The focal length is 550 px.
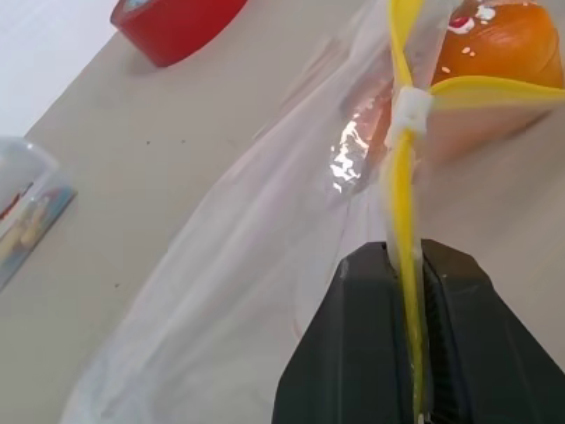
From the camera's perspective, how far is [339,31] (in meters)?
0.295

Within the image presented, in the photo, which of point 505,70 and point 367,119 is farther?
point 367,119

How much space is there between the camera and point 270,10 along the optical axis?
396 mm

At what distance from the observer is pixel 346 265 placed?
8.0cm

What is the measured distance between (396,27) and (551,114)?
0.223 ft

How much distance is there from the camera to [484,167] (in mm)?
174

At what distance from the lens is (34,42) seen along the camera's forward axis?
72.2 centimetres

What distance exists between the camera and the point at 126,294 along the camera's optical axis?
27.6cm

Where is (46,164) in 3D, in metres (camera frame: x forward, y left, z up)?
(0.412, 0.166, 0.034)

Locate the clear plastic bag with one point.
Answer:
[277, 265]

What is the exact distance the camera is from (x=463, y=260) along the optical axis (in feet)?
0.263

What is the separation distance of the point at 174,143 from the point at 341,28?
130mm

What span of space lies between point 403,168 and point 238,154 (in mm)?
199

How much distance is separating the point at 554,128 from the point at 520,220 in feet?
0.114

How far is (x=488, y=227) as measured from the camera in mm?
159

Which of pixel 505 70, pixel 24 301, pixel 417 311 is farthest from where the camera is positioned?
pixel 24 301

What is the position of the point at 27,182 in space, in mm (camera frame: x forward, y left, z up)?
(409, 178, 21)

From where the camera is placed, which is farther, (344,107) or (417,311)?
(344,107)
